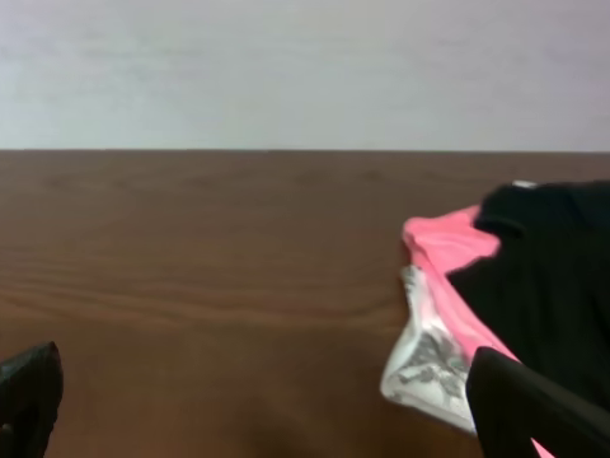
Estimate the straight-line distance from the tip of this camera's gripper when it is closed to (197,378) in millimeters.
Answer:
210

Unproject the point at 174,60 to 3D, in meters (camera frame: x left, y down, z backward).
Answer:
(0.176, -0.227, -0.538)

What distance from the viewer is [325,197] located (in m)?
0.493

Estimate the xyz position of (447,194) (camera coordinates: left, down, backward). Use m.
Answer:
(-0.168, -0.042, -0.508)

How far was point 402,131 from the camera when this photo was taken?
600 millimetres

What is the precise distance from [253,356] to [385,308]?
4.59 inches

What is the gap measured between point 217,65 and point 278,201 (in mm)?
215

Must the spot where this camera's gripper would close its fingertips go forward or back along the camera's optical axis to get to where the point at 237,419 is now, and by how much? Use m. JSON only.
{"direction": "forward", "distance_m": 0.164}

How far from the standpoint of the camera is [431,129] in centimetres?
59.8

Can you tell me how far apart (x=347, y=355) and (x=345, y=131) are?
0.374 m

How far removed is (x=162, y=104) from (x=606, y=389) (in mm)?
562

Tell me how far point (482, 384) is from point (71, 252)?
0.402 meters

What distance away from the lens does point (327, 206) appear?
477 millimetres

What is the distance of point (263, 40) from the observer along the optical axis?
529 mm

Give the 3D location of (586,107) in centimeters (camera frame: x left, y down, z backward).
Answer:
(-37.5, -16.3, -58.6)

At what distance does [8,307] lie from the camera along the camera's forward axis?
1.073 ft

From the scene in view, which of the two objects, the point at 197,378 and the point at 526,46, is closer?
the point at 197,378

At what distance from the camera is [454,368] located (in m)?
0.277

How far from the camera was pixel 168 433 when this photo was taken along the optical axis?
0.248 m

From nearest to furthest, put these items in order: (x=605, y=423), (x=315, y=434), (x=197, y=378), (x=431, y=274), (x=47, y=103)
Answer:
(x=605, y=423) < (x=315, y=434) < (x=197, y=378) < (x=431, y=274) < (x=47, y=103)

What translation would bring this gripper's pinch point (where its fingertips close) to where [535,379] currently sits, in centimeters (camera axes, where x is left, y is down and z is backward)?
(-5.3, -0.6, 1.2)

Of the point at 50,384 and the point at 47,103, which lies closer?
the point at 50,384

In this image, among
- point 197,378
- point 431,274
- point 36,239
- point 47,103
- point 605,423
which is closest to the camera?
point 605,423

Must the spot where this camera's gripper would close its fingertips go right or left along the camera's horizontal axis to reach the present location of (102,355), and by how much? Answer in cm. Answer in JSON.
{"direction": "left", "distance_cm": 14.1}

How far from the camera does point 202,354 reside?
29.8cm

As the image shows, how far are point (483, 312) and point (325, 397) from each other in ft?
0.419

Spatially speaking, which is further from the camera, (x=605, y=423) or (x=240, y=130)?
(x=240, y=130)
